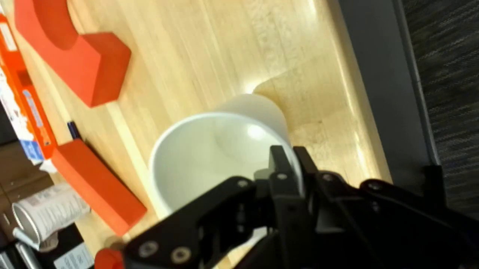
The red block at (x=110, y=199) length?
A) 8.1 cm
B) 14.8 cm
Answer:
B
